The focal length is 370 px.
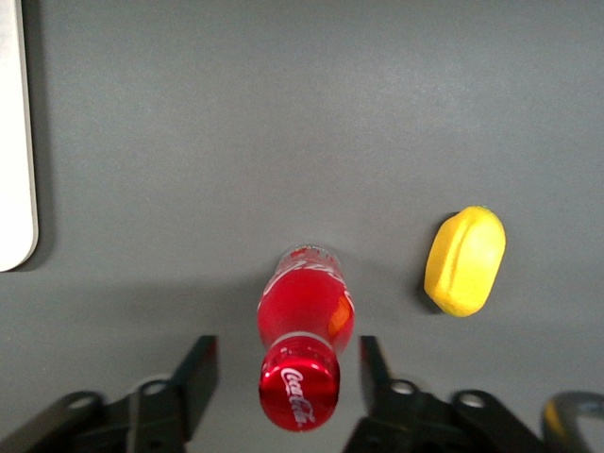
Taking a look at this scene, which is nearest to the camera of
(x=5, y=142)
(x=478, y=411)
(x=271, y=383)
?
(x=478, y=411)

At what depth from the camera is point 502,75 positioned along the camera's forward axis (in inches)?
11.10

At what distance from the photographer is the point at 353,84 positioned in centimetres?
28.3

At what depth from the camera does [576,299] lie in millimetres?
296

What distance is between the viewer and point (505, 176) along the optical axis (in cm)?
28.8

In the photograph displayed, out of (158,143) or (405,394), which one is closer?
(405,394)

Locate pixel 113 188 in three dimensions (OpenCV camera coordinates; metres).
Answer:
(-0.155, -0.031, 0.291)

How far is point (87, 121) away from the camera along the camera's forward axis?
0.287 metres

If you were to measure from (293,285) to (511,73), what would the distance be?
0.245 metres

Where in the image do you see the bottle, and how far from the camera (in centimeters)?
(304, 321), 15.4 centimeters

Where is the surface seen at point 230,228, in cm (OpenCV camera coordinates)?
(-6.1, 0.1, 29.3)

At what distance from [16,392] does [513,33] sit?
0.499 m

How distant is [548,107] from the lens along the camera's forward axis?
284 millimetres

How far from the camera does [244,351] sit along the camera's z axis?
300 millimetres

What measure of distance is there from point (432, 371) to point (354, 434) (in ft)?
0.836

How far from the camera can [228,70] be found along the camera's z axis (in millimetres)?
283

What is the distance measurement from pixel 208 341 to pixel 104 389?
231 mm

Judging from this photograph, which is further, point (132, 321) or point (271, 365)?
point (132, 321)
